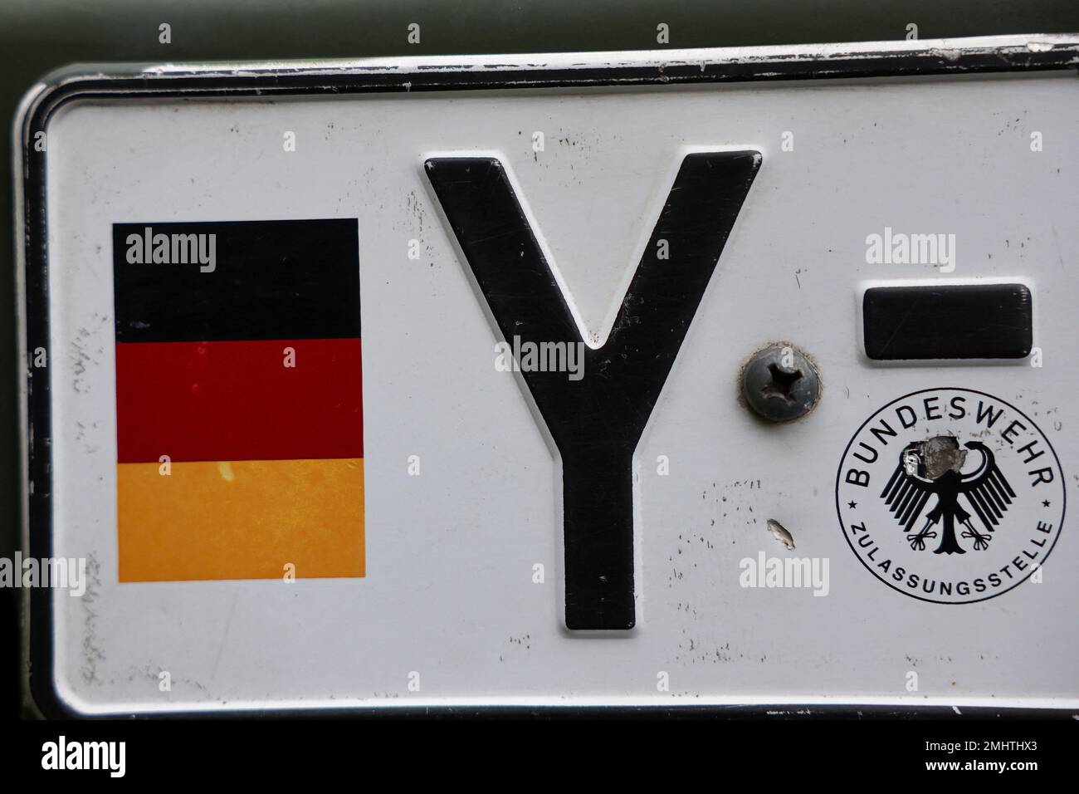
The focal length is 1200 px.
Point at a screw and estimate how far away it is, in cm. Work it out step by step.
Location: (780, 384)
Endpoints: (748, 363), (813, 405)
Apparent size = sqrt((813 - 748)^2 + (405 - 363)^2) = 77 px
Actual size ≈ 1.3 cm
Depth = focal length * actual size / apparent size = 1200 * 1.3 / 77 = 20.3 cm
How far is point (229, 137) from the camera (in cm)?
19.7
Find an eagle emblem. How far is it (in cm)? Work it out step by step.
Location: (948, 489)
Endpoints: (891, 477), (1006, 510)
Apparent size = sqrt((1006 - 891)^2 + (510 - 477)^2) = 120 px
Actual size ≈ 1.9 cm
Depth = focal length * actual size / apparent size = 1200 * 1.9 / 120 = 19.0 cm
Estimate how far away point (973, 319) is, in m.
0.191
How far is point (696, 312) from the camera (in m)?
0.194
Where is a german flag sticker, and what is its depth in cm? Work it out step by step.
Location: (238, 401)
Endpoints: (236, 223), (241, 575)
Apparent size = sqrt((241 - 236)^2 + (575 - 223)^2) = 352 px
Actual size ≈ 5.8 cm
Depth = focal length * actual size / apparent size = 1200 * 5.8 / 352 = 19.8 cm
